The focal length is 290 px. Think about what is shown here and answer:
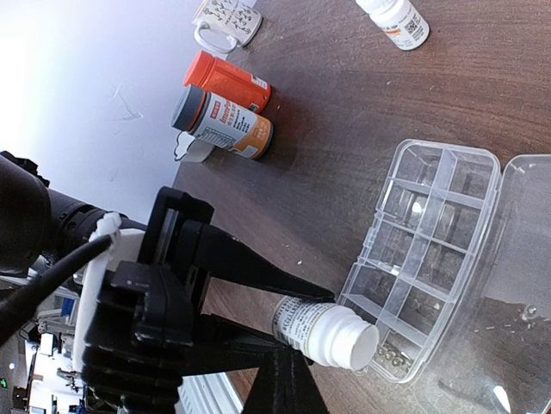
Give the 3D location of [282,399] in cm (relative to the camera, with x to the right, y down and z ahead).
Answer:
(0.1, 4.9, 6.2)

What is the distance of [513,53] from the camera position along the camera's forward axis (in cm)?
12.3

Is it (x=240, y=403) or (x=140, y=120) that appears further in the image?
(x=140, y=120)

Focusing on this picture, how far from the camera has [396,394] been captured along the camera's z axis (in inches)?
5.28

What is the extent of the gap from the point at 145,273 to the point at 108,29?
2.369 feet

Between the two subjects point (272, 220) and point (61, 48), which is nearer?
point (272, 220)

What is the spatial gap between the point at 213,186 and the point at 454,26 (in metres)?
0.374

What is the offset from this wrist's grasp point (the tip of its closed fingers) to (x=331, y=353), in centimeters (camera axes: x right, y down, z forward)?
(2.3, 1.6, 3.4)

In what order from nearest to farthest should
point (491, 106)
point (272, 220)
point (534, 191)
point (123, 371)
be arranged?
point (123, 371) → point (534, 191) → point (491, 106) → point (272, 220)

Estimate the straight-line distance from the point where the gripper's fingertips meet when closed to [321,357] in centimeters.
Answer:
4.6

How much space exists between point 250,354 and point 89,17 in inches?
30.09

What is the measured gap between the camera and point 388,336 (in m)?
0.153

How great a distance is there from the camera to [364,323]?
13.0 centimetres

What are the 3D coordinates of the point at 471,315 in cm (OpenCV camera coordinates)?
(9.7, 5.6, 11.8)

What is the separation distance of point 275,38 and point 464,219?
41.4cm

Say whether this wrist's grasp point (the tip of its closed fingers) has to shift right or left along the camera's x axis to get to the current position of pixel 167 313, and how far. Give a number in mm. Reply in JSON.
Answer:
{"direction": "left", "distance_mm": 27}

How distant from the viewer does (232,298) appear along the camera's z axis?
30.6 centimetres

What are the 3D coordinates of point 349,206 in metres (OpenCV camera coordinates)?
(0.051, 0.001, 0.210)

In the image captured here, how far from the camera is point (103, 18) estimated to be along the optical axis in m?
0.508

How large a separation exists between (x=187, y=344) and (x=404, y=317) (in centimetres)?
13.5

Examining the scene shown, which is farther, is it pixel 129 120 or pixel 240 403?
pixel 129 120

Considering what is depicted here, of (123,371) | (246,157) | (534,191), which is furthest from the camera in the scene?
(246,157)

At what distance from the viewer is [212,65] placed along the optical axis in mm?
318

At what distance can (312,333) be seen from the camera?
13.3cm

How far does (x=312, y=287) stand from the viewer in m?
0.148

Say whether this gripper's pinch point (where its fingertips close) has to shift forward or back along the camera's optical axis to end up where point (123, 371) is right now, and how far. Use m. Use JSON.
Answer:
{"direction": "back", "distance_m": 0.042}

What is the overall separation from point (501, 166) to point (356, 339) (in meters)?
0.117
